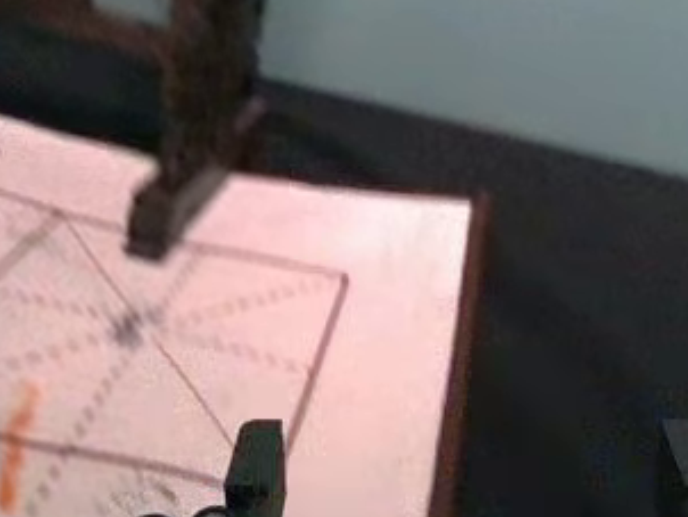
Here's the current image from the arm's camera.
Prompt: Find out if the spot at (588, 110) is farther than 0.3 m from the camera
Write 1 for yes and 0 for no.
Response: 1

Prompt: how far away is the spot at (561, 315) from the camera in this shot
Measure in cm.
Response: Around 30.7 cm.

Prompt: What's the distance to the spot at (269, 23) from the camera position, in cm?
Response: Around 43.1 cm.

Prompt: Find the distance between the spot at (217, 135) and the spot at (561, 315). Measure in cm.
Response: Around 13.6 cm.

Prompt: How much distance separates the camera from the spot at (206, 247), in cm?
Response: Around 31.0 cm.

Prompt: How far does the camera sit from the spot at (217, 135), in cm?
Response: Around 32.1 cm.

